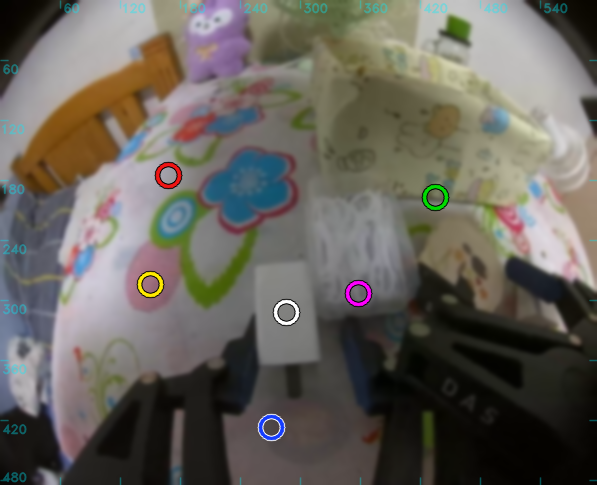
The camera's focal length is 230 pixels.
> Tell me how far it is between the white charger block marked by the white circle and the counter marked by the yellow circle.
11.5 cm.
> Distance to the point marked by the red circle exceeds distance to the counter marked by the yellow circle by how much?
5.1 cm.
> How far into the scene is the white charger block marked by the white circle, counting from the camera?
9.3 cm.
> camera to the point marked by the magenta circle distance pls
11.4 cm.
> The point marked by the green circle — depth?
16.0 cm.
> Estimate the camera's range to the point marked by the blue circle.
10.2 cm.
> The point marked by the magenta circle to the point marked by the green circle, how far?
11.5 cm.
